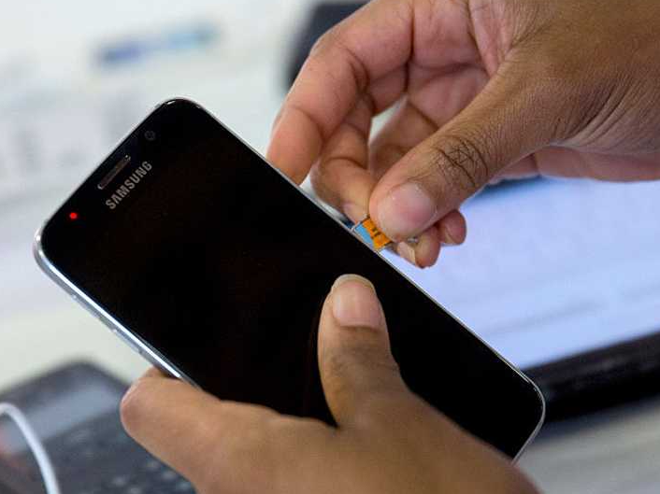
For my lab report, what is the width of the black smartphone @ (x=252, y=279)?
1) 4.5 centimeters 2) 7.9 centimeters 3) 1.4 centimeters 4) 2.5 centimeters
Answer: 2
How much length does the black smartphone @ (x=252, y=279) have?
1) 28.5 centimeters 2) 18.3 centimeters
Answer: 2
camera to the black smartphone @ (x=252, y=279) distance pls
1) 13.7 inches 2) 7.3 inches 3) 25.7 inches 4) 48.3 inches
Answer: 3
